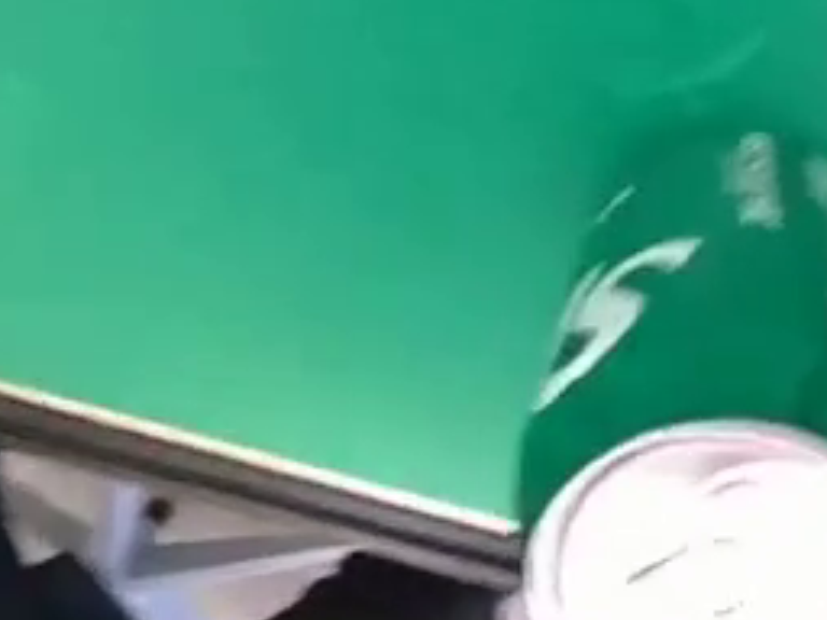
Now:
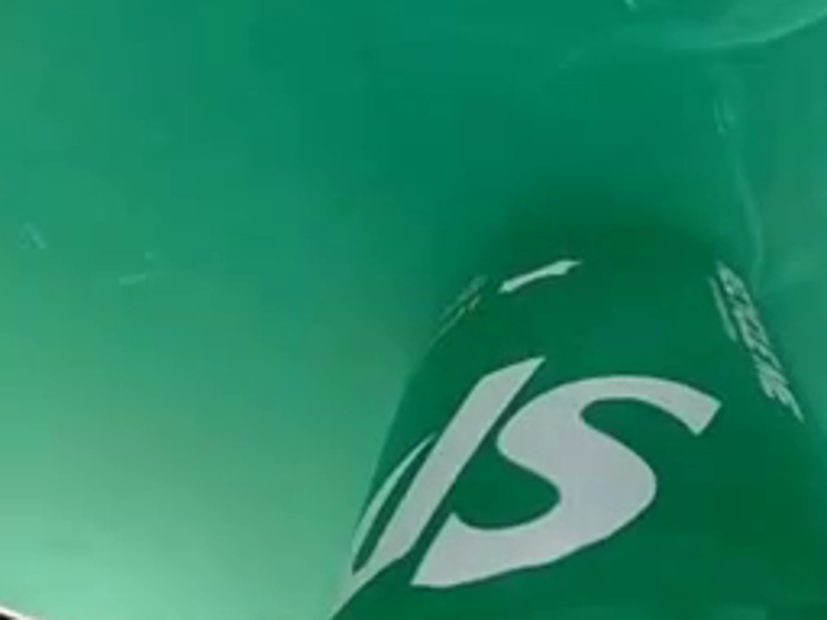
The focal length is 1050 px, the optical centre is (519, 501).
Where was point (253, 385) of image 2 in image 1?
[362, 218]
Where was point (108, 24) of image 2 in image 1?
out of view
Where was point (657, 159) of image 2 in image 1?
out of view
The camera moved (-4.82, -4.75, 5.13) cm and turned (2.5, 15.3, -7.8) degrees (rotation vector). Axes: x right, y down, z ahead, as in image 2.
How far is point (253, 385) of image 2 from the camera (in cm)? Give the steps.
Match in image 1: (362, 218)
Lens distortion: small
Without the rotation = (362, 218) rotated by (-2.5, -15.3, 7.8) degrees = (102, 208)
Disparity in y = 208 − 385 = -177 px
Pixels from centre = 208 − 501 = -293 px
Depth = (focal length × move down − pixels from centre × move ahead) / disparity = (1050 × (-4.75) − (-293) × 5.13) / (-177) = (-4987.5 − (-1503.09)) / (-177) = -3484.41 / (-177) = 19.7 cm
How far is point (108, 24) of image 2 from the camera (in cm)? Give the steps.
Match in image 1: out of view, so can't triangulate
Estimated depth ≈ 16.1 cm
